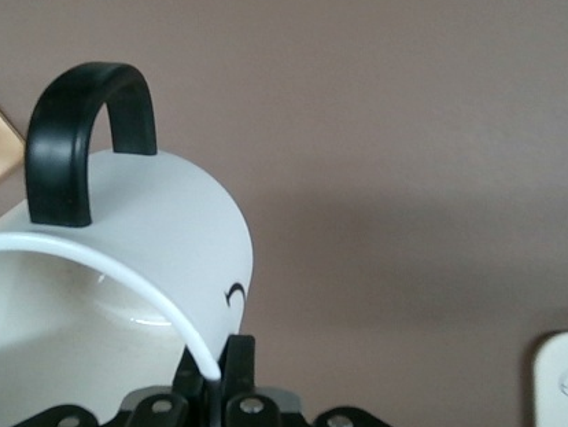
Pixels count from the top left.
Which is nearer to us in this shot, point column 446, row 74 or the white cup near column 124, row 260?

white cup near column 124, row 260

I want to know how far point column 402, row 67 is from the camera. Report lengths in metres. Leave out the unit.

0.496

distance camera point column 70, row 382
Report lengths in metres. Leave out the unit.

0.188

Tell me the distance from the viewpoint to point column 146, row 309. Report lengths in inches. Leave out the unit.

8.9

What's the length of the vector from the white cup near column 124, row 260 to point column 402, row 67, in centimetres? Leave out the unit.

42.4

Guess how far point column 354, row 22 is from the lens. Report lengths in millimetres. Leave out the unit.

490

